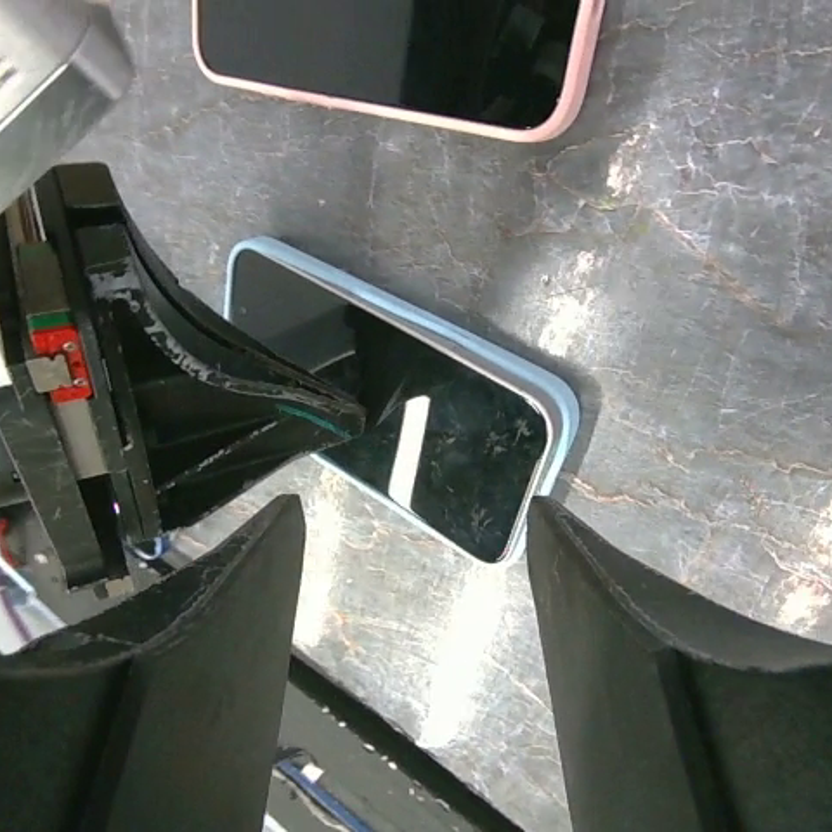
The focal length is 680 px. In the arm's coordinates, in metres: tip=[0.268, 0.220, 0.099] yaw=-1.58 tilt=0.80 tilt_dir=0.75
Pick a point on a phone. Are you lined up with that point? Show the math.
Phone: at (487, 68)
Where the gripper would land if it went straight down: (553, 425)
Gap right in the image ≈ -0.027 m
Gap up in the image ≈ 0.100 m
Image right, in the arm's axes = (cos(yaw), sin(yaw)) = (cos(-1.58), sin(-1.58)) = (-0.009, -1.000)
Image up, in the arm's axes = (-sin(yaw), cos(yaw)) = (1.000, -0.009)
Move = gap right × image right + gap up × image up = -0.027 × (-0.009, -1.000) + 0.100 × (1.000, -0.009) = (0.100, 0.026) m
Goal = tip + move = (0.268, 0.220) + (0.100, 0.026) = (0.368, 0.246) m
Length of the move = √(0.100² + 0.026²) = 0.103 m
Lined up (within 0.02 m)? 0.103 ≥ 0.02, so no
